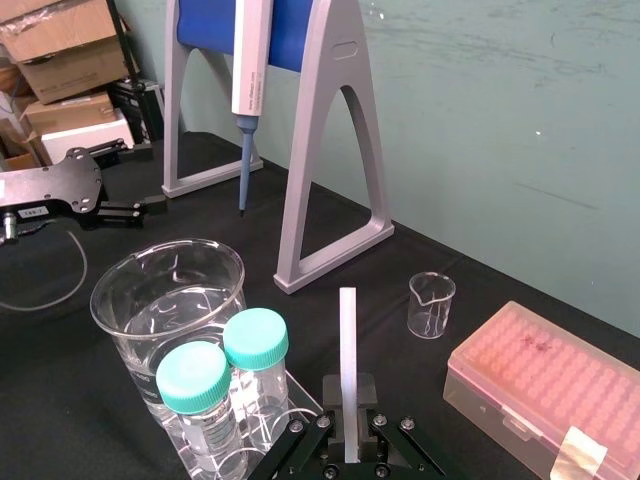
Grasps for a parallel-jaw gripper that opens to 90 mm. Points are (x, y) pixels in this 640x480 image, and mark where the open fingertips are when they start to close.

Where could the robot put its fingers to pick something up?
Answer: [[394, 303], [461, 317]]

